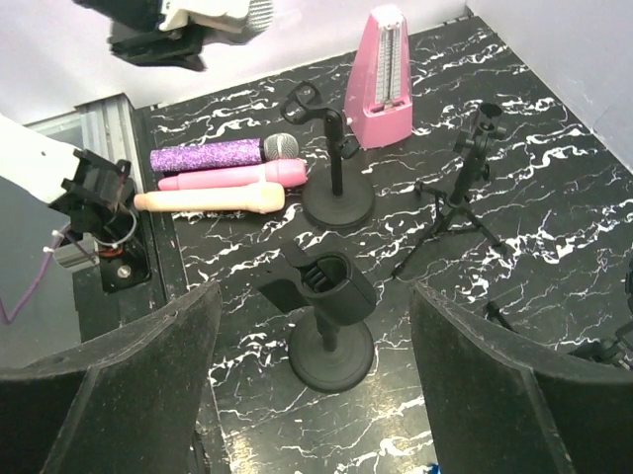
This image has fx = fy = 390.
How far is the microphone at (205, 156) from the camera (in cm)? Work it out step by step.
Physical size ≈ 24.0 cm
Endpoints: (150, 163), (297, 145)
Size in the image = √((297 - 150)² + (163 - 145)²) = 148 px
Distance from the camera = focal length × physical size / size in the image = 390 × 24.0 / 148 = 63.2 cm
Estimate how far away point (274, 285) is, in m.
0.315
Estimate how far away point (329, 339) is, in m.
0.447
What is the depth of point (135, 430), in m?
0.082
